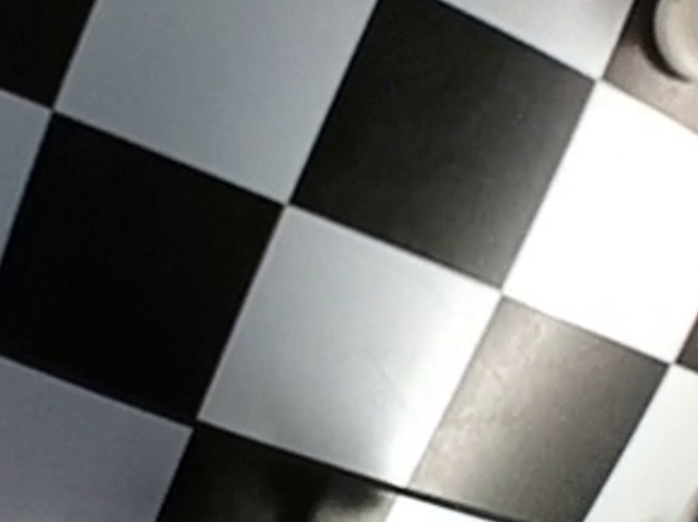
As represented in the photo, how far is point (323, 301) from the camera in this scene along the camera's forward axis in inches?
4.14

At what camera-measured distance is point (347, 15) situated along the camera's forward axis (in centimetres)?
9.7

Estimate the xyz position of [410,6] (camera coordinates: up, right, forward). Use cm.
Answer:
(3.2, 0.8, 9.7)

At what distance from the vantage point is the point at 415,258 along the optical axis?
106 millimetres

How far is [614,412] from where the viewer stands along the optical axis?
0.12m

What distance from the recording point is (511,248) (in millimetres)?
107

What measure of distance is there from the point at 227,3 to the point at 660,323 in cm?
7.6

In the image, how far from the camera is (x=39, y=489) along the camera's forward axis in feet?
0.35

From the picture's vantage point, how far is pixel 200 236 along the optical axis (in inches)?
3.96

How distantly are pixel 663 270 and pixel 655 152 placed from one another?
17mm

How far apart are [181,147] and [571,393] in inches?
2.55

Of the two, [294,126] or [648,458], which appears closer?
[294,126]

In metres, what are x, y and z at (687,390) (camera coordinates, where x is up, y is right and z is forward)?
(-0.020, 0.053, 0.118)

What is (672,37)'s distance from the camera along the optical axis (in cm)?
10.0

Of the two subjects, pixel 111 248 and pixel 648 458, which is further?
pixel 648 458

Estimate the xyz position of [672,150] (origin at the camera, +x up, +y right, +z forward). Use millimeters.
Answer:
(15, 46, 107)

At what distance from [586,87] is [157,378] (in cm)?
6.9

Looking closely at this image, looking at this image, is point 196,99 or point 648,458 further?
point 648,458

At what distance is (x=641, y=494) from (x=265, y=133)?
0.08 metres

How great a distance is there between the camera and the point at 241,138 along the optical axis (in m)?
0.10

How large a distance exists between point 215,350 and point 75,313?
0.02 m
